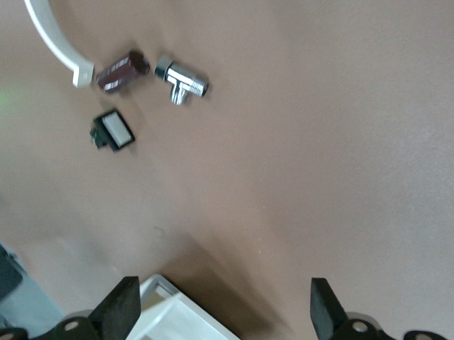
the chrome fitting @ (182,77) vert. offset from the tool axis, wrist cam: 0.163 m up
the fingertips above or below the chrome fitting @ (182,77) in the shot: below
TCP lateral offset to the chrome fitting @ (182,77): 0.056 m left
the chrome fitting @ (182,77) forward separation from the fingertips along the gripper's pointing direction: 0.165 m
